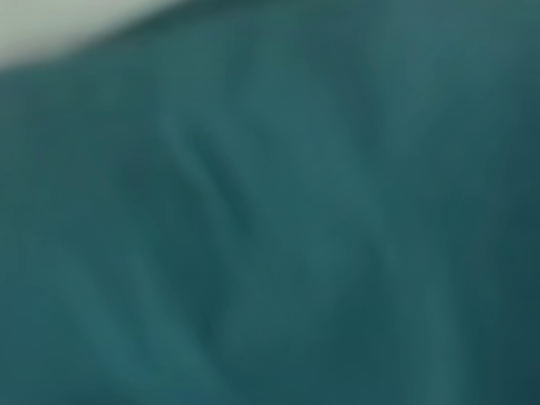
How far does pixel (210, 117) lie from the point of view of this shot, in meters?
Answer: 0.282 meters
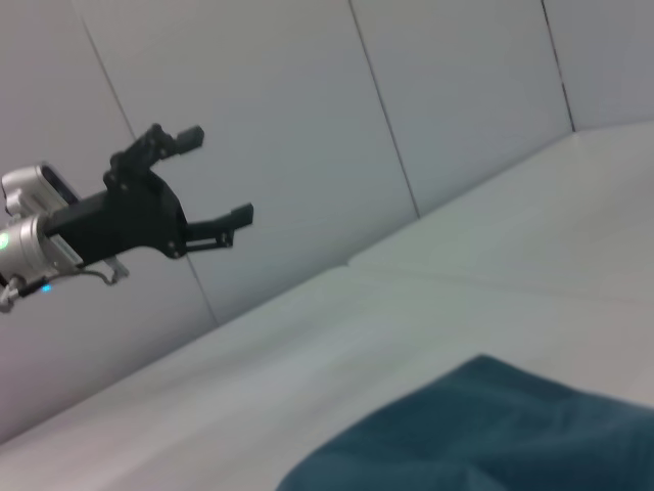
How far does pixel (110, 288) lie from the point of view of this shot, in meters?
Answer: 0.901 meters
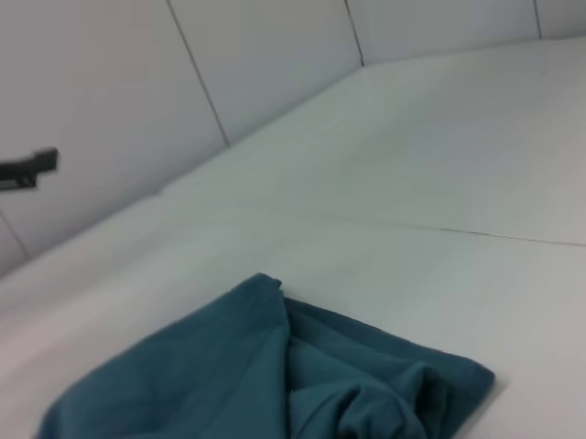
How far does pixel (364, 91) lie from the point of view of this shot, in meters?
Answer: 1.156 meters
